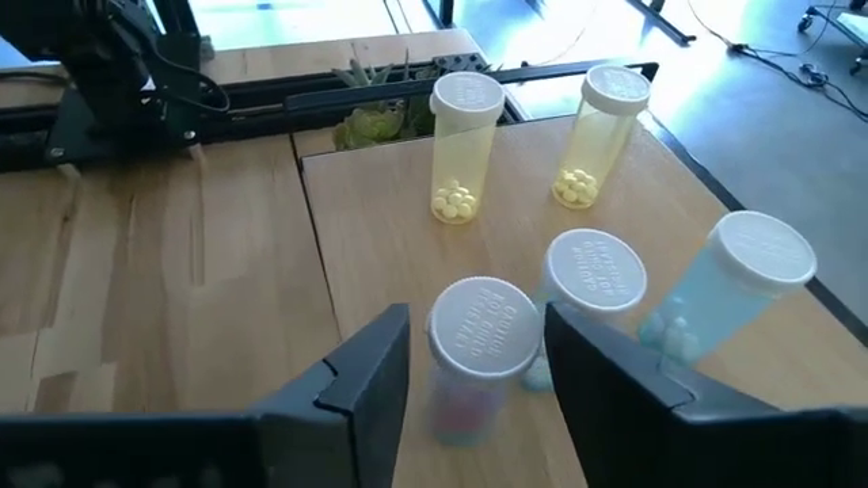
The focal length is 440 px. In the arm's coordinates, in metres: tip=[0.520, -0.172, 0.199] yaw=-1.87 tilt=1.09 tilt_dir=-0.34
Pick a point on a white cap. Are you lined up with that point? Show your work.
White cap: pixel (478, 355)
Going straight down, the gripper lands at: (485, 318)
Error right in the picture ≈ -0.003 m
Error up in the picture ≈ -0.013 m
Picture right, in the arm's axes = (cos(yaw), sin(yaw)) = (cos(-1.87), sin(-1.87)) = (-0.295, -0.956)
Picture up, in the arm's axes = (-sin(yaw), cos(yaw)) = (0.956, -0.295)
Move = error right × picture right + error up × picture up = -0.003 × (-0.295, -0.956) + (-0.013) × (0.956, -0.295) = (-0.012, 0.007) m
Goal = tip + move = (0.520, -0.172) + (-0.012, 0.007) = (0.508, -0.165) m
Length of the move = √((-0.012)² + 0.007²) = 0.014 m
Lined up (within 0.02 m)? 0.014 < 0.02, so yes
